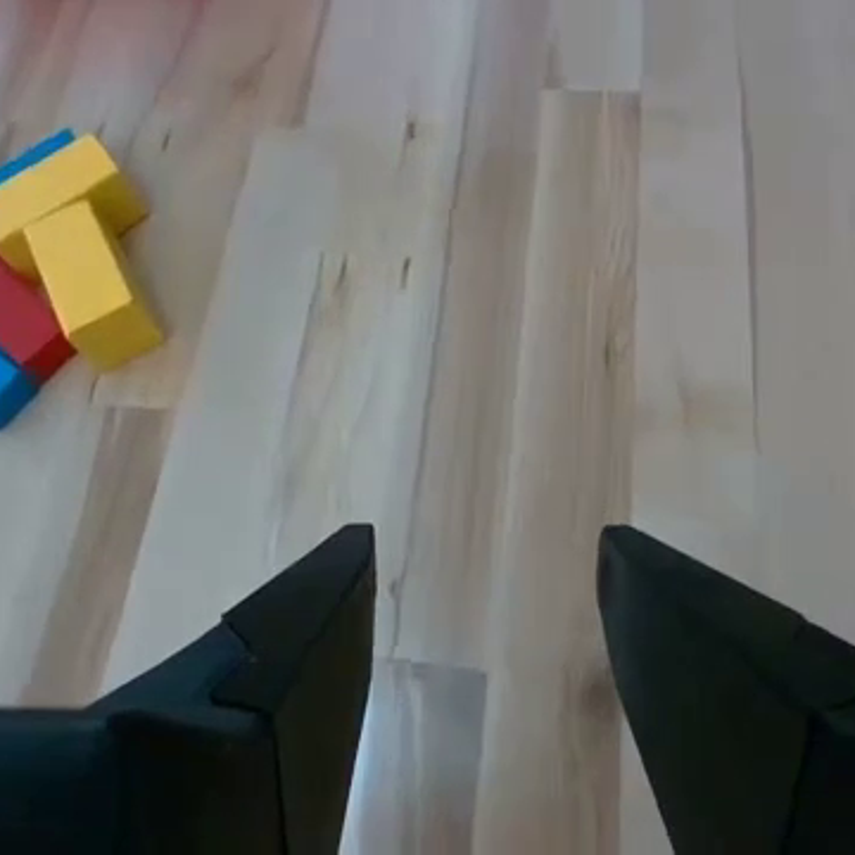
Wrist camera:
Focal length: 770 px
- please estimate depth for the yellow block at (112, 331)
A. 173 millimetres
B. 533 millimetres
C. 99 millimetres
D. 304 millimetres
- D
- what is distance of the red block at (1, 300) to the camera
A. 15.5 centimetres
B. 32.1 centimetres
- B
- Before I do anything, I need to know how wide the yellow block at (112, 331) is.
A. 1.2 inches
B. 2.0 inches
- A
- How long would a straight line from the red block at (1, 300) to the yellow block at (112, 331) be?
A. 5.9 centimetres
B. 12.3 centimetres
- A
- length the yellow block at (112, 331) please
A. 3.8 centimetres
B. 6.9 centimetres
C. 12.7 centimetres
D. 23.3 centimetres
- B
